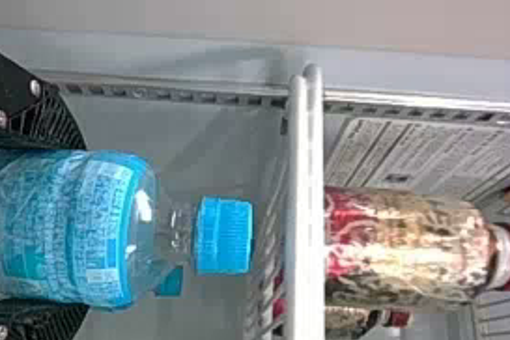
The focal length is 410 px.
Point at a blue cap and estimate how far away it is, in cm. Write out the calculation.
Location: (225, 219)
Edges: (223, 198), (223, 273)
Size in pixels = 273 - 198 = 75 px
Real size ≈ 3.1 cm
Depth = focal length · real size / size in pixels = 410 · 3.1 / 75 = 16.9 cm
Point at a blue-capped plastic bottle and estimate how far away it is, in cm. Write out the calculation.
Location: (45, 225)
Edges: (65, 302), (69, 152)
Size in pixels = √((69 - 65)² + (302 - 152)²) = 150 px
Real size ≈ 5.8 cm
Depth = focal length · real size / size in pixels = 410 · 5.8 / 150 = 15.9 cm
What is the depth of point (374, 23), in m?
0.19
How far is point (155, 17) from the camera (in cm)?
19.8
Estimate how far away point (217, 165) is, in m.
0.34
